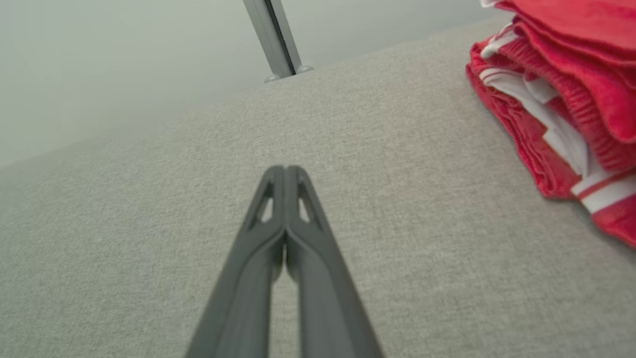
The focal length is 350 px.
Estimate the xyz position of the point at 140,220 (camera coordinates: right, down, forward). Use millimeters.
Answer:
(-143, 33, 277)

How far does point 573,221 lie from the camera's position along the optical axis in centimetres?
18.6

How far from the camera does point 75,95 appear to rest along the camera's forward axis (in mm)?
753

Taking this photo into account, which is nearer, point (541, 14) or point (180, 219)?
point (541, 14)

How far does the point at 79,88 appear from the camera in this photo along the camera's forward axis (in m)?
0.74

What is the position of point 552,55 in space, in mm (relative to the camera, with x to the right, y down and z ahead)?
(113, -60, 174)

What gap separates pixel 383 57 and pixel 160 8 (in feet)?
1.56

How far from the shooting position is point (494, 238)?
190mm

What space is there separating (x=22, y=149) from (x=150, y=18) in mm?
566

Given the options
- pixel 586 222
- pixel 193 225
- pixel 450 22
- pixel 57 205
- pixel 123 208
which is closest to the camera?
pixel 586 222

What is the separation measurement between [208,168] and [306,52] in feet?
1.52

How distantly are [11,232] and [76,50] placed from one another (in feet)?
1.70

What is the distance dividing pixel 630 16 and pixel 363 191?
176 millimetres

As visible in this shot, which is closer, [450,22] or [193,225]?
[193,225]

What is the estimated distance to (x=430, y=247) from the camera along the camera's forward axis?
0.20 meters

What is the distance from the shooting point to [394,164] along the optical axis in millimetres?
246

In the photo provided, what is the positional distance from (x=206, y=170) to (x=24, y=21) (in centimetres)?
66.8

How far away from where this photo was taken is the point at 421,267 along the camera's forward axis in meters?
0.19

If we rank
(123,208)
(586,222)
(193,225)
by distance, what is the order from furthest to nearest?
(123,208)
(193,225)
(586,222)

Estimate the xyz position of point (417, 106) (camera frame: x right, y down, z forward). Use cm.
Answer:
(7.9, -5.9, 28.9)

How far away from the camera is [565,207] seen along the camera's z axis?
0.19 metres

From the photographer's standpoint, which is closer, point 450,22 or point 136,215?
point 136,215

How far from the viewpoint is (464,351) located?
0.523 ft
